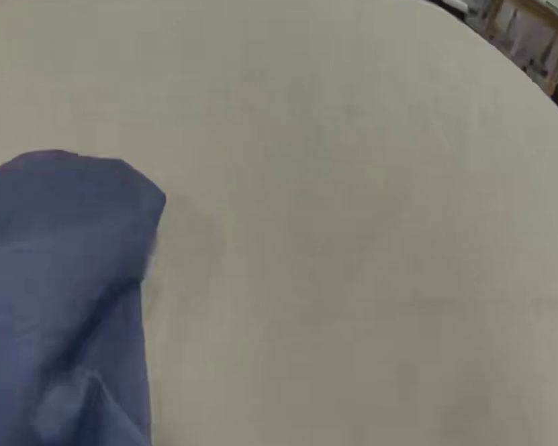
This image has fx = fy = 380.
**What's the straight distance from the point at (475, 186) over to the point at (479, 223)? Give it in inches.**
about 1.4in

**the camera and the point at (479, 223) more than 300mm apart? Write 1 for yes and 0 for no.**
0

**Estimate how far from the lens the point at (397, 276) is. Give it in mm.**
about 168mm

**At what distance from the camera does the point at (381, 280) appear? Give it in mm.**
about 164mm

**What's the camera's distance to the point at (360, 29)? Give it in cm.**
about 40.4cm

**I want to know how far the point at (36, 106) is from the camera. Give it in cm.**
about 20.1cm

